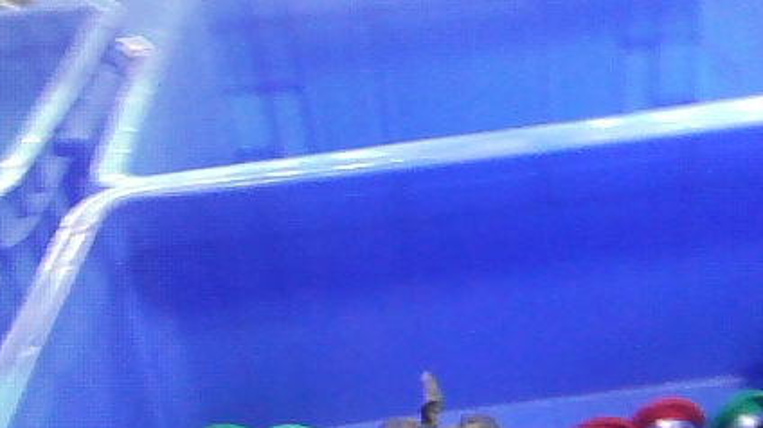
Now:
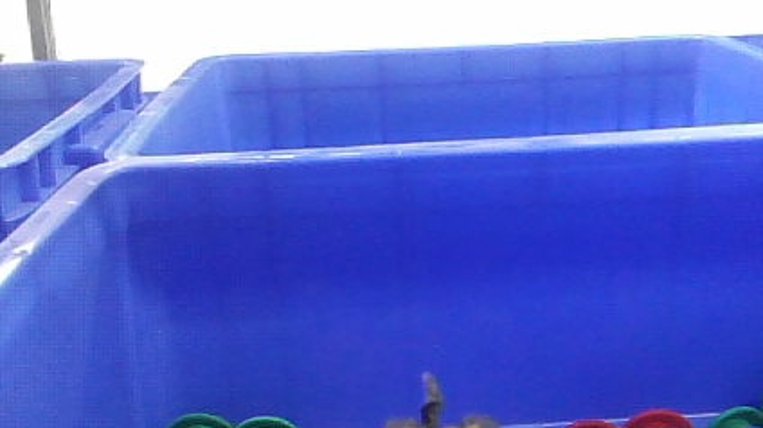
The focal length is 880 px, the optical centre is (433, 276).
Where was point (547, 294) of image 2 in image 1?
[556, 285]
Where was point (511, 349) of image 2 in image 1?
[522, 337]
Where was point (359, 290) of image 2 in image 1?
[367, 295]
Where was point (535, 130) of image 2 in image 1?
[535, 50]
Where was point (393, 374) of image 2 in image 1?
[406, 368]
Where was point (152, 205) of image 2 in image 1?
[151, 234]
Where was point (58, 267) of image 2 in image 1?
[68, 342]
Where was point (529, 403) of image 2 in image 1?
[542, 383]
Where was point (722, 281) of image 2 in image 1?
[732, 260]
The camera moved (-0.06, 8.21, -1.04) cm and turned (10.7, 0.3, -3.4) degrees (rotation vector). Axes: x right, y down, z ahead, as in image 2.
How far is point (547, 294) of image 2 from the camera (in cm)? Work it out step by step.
Same point in image 1: (556, 285)
Lens distortion: small
Without the rotation = (556, 285) rotated by (-10.7, -0.3, 3.4) degrees = (548, 459)
Parallax in y = 459 - 294 = 165 px
Pixels from centre = 459 - 276 = 183 px
Depth = (focal length * move down - pixels from centre * move ahead) / parallax = (880 * 8.21 - 183 * (-1.04)) / 165 = (7224.8 - (-190.32)) / 165 = 7415.12 / 165 = 44.9 cm
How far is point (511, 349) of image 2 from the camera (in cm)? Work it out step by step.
Same point in image 1: (522, 337)
Lens distortion: small
Without the rotation = (522, 337) rotated by (-10.7, -0.3, 3.4) degrees = (511, 511)
Parallax in y = 511 - 349 = 162 px
Pixels from centre = 511 - 276 = 235 px
Depth = (focal length * move down - pixels from centre * move ahead) / parallax = (880 * 8.21 - 235 * (-1.04)) / 162 = (7224.8 - (-244.4)) / 162 = 7469.2 / 162 = 46.1 cm
